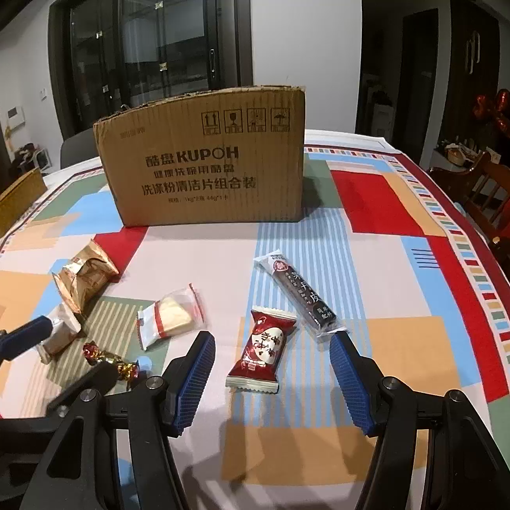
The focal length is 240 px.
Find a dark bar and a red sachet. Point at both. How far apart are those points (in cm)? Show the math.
Dark bar: pixel (298, 292), depth ~ 19.0 cm
Red sachet: pixel (263, 349), depth ~ 15.4 cm
Difference across the image ~ 4.4 cm
Depth difference = 19.0 - 15.4 = 3.6 cm
Distance = sqrt(difference across the image**2 + depth difference**2) = sqrt(4.4**2 + 3.6**2) = 5.7 cm
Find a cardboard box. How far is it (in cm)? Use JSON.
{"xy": [206, 169], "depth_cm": 22.4}
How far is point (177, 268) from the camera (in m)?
0.233
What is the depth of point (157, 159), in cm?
21.4
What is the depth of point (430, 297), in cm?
19.8
